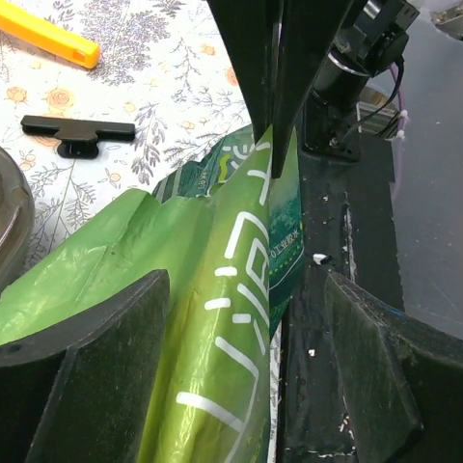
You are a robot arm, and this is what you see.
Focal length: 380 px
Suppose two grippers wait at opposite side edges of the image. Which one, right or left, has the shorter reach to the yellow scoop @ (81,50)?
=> Left.
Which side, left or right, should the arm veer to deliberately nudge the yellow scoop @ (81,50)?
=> Left.
